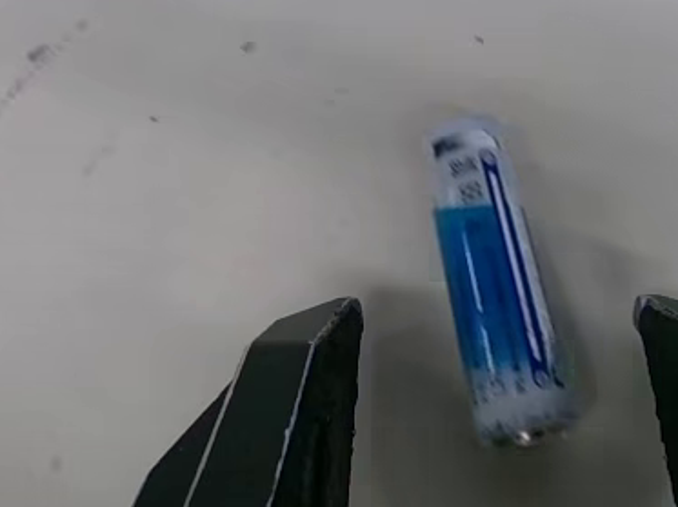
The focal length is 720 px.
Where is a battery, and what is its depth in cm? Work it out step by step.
Pixel: (497, 282)
Edge pixels: (449, 293), (538, 274)
Size in the image = √((538 − 449)² + (293 − 274)²) = 91 px
Real size ≈ 1.4 cm
Distance = focal length × real size / size in the image = 720 × 1.4 / 91 = 11.1 cm
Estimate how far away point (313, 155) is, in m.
0.121
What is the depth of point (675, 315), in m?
0.096
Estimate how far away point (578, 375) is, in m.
0.103
